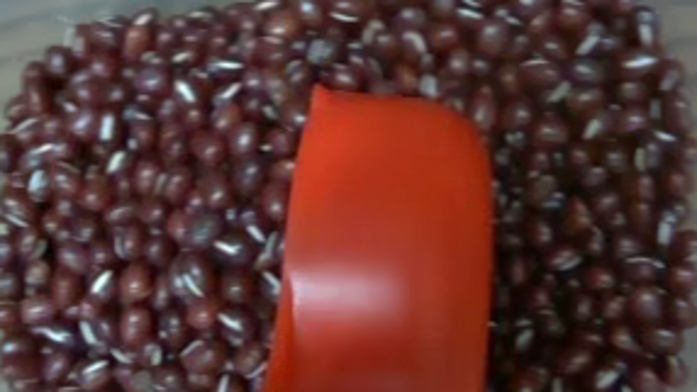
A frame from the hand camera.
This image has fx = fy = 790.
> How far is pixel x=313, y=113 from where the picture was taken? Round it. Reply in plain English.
5 inches or so.
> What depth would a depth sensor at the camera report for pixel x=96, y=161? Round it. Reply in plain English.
About 6 inches.
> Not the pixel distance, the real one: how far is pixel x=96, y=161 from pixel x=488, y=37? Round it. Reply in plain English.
Just about 3 inches.
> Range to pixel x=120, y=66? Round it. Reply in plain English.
Pixel x=120, y=66 sits about 6 inches away.
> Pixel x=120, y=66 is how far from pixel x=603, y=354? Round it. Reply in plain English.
Somewhere around 4 inches.
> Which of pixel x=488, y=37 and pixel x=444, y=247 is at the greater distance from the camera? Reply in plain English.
Pixel x=488, y=37, by depth.
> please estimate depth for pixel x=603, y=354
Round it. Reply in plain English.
It's 6 inches away.
